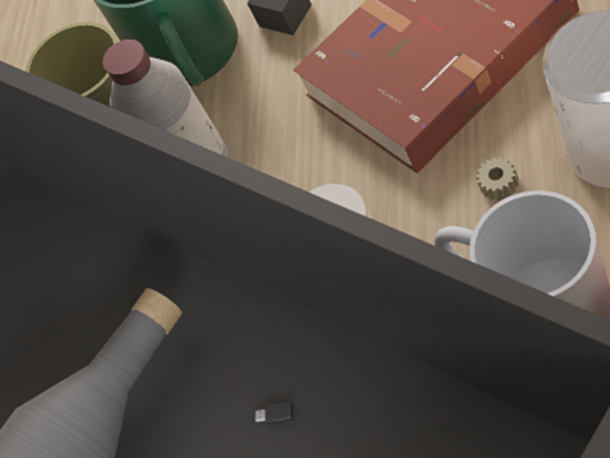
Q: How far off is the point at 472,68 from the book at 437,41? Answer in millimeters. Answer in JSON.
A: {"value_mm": 39}
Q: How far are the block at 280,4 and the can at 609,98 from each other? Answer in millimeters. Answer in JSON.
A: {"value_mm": 326}
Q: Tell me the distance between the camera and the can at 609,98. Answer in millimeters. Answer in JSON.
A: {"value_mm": 900}
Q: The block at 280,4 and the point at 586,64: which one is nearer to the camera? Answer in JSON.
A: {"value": "point at 586,64"}
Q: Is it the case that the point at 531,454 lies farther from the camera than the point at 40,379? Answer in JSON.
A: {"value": false}
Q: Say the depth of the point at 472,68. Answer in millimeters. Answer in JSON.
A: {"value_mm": 1039}
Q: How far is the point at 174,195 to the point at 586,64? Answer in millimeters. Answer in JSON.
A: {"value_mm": 283}
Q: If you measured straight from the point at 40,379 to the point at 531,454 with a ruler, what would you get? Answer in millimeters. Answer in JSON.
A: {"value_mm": 361}
